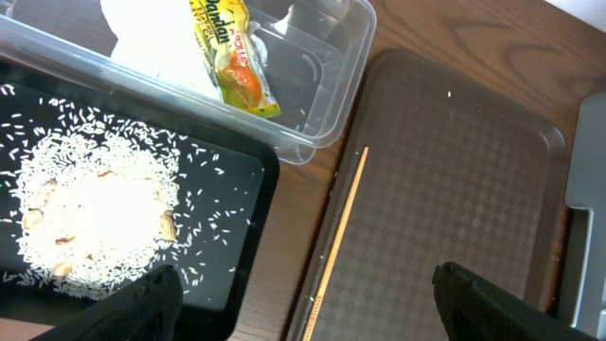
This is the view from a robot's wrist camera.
The lateral shift required before the jaws line up with the black tray at pixel (32, 304) is 23.3 cm to the left.
The forward offset of the black tray at pixel (32, 304) from the gripper's fingertips along the gripper's axis is 11.3 cm.
Going by the hand-eye camera, the hand must shift toward the black tray at pixel (32, 304) down.
